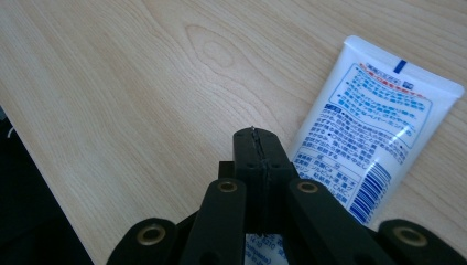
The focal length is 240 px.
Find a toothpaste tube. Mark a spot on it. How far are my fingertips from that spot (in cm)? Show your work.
Where the fingertips would meet: pixel (251, 150), depth ≈ 11.2 cm
Toothpaste tube: pixel (384, 102), depth ≈ 11.9 cm
Ahead = object depth - fingertip depth = 11.9 - 11.2 = 0.7 cm
Right of the fingertips ≈ 6.7 cm
Down from the fingertips ≈ -2.4 cm
Total distance = √(ahead² + right² + down²) = √(0.7² + 6.7² + (-2.4)²) = 7.2 cm
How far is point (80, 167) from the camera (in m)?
0.145
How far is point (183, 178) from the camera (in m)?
0.134
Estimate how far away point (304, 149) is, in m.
0.120
